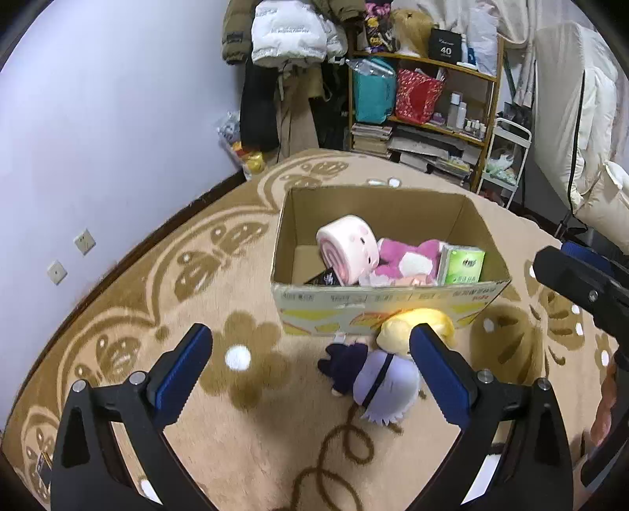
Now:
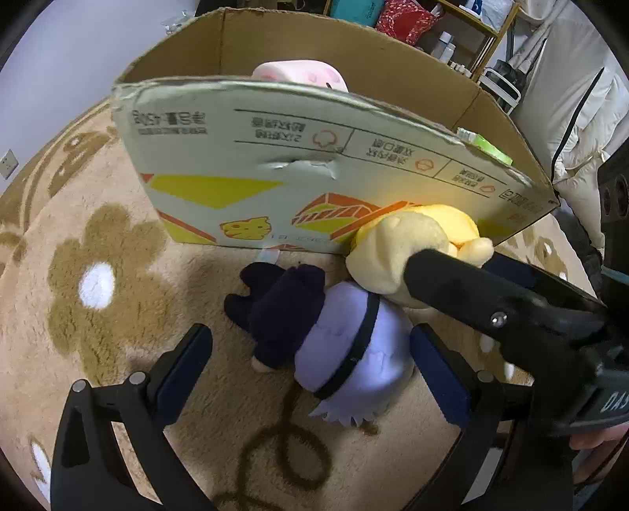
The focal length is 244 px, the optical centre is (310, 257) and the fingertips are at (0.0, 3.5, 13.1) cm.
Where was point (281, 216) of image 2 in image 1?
[344, 322]
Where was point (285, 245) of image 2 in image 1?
[348, 333]
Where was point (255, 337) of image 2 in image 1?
[334, 379]
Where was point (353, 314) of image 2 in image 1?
[378, 364]
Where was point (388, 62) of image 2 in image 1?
[398, 203]
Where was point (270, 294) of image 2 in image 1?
[340, 357]
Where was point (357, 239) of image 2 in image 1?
[381, 329]
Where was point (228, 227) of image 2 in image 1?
[318, 328]
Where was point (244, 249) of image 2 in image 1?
[325, 336]
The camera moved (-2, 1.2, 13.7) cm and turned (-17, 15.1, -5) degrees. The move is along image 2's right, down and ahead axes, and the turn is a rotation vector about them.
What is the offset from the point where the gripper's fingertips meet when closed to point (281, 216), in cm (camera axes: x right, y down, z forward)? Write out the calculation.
In image 1: (344, 322)
Lens distortion: too large to triangulate
Depth ≈ 11.4 cm
Right of the camera = (x - centre x) * depth / focal length = (281 - 310) * 11.4 / 244 = -1.4 cm
Down from the camera = (y - centre y) * depth / focal length = (216 - 257) * 11.4 / 244 = -1.9 cm
Offset = (right, down, depth) - fingertips = (-1.4, -1.9, 11.4) - (0.0, 3.5, 13.1) = (-1.4, -5.4, -1.7) cm
Would closing now pinch that exact spot? no
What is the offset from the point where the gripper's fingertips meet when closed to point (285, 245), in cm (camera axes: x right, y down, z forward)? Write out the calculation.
In image 1: (348, 333)
Lens distortion: too large to triangulate
Depth ≈ 14.6 cm
Right of the camera = (x - centre x) * depth / focal length = (285 - 310) * 14.6 / 244 = -1.5 cm
Down from the camera = (y - centre y) * depth / focal length = (245 - 257) * 14.6 / 244 = -0.7 cm
Offset = (right, down, depth) - fingertips = (-1.5, -0.7, 14.6) - (0.0, 3.5, 13.1) = (-1.5, -4.2, 1.5) cm
Would closing now pinch that exact spot? no
